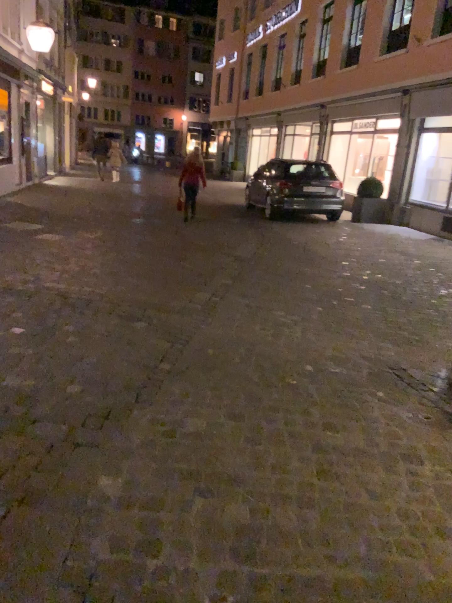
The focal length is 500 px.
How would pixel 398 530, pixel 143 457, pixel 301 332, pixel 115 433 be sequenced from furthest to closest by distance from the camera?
pixel 301 332
pixel 115 433
pixel 143 457
pixel 398 530

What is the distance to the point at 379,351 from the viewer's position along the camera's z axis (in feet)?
12.2

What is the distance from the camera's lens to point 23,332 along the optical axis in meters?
3.56

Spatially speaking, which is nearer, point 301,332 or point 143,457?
point 143,457

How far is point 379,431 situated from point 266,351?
1.16 meters

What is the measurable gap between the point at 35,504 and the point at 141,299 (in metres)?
2.82

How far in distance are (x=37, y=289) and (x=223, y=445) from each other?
2.88 m

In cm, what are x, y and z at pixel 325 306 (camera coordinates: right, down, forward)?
(95, 11, 478)

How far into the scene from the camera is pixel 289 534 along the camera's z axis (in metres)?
1.86

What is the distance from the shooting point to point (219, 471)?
7.31 feet

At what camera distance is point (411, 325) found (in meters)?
4.42

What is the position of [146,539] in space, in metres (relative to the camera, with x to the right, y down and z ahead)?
(-0.29, 0.88, 1.81)

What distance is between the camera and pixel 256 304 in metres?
4.75

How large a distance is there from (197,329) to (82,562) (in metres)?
2.38

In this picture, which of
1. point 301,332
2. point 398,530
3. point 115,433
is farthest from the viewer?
point 301,332

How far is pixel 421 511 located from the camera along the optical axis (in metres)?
2.03

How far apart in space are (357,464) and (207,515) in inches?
30.8

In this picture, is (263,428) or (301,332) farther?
(301,332)

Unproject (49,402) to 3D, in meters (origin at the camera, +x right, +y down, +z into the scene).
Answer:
(-0.94, 0.58, 2.69)

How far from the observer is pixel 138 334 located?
377 centimetres

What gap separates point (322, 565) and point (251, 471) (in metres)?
0.56

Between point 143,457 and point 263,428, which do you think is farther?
point 263,428

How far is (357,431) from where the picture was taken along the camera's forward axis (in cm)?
259
